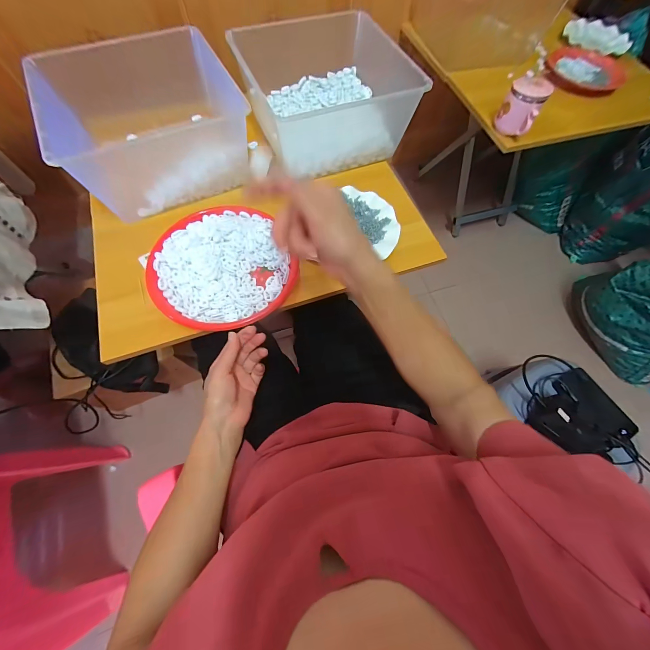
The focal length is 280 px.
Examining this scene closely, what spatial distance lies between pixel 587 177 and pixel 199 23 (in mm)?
1265

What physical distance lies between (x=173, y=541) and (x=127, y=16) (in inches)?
41.94

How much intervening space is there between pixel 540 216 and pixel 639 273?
0.484 meters

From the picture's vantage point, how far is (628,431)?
540 millimetres

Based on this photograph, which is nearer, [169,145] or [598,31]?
[169,145]

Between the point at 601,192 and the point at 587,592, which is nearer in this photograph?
the point at 587,592

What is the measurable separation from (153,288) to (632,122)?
1.239 metres

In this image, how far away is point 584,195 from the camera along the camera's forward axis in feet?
3.291

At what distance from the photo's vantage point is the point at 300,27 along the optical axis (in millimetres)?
667

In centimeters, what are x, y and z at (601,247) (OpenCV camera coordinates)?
(100.2, -28.2, 102.9)

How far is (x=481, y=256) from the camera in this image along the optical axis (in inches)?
43.50

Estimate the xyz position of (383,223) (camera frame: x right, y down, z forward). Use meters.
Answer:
(0.107, -0.184, 0.517)

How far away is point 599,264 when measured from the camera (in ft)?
3.584

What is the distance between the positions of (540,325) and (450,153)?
0.685 m

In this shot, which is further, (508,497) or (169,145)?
(169,145)

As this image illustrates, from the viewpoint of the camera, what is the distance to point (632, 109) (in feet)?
2.488

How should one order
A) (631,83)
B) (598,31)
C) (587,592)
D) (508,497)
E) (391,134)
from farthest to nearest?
(598,31) → (631,83) → (391,134) → (508,497) → (587,592)

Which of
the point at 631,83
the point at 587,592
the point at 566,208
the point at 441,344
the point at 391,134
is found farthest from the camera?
the point at 566,208

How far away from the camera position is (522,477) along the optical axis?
0.675 feet

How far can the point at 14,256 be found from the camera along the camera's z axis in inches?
20.94

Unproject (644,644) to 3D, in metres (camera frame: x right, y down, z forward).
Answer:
(0.146, 0.146, 0.129)

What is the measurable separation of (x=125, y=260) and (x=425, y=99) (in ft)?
3.753

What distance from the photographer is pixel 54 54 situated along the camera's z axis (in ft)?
1.562
